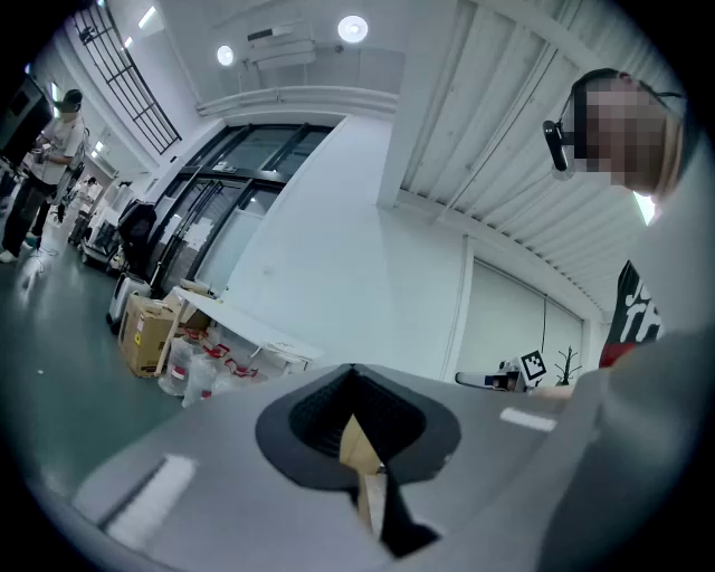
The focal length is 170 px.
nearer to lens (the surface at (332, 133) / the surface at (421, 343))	the surface at (421, 343)
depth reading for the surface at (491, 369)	1.5 m
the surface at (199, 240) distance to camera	2.1 m
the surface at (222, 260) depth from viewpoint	2.0 m
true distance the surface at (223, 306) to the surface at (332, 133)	3.2 m
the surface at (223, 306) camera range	1.3 m
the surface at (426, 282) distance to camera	1.6 m
